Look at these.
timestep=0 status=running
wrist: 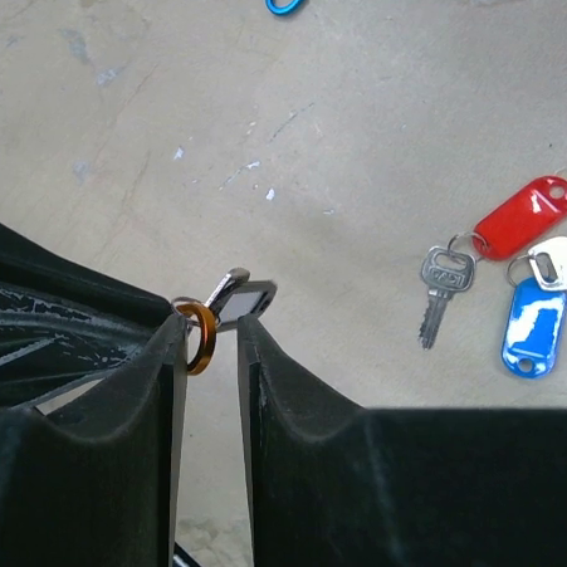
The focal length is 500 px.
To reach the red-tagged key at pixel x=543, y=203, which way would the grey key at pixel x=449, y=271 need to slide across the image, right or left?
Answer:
right
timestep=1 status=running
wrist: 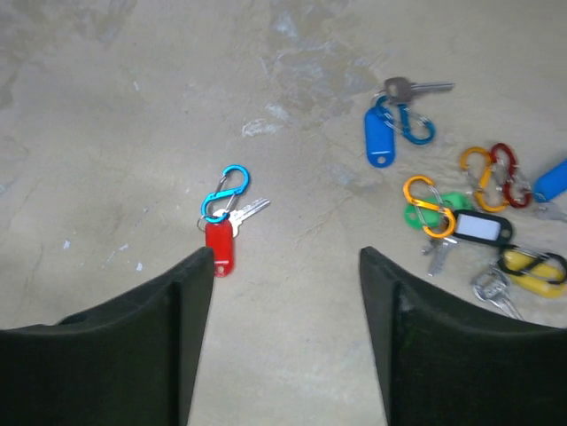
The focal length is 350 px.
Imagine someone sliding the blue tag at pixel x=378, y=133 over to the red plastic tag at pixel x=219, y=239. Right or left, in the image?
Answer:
left
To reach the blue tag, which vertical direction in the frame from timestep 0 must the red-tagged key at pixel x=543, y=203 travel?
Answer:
down
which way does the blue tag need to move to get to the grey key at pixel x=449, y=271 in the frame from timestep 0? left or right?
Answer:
left
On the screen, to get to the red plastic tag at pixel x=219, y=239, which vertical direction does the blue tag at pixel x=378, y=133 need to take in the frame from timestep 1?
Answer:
down
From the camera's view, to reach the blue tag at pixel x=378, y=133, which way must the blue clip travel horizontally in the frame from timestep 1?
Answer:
right
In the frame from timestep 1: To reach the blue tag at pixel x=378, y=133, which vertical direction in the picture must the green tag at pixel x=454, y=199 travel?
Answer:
up
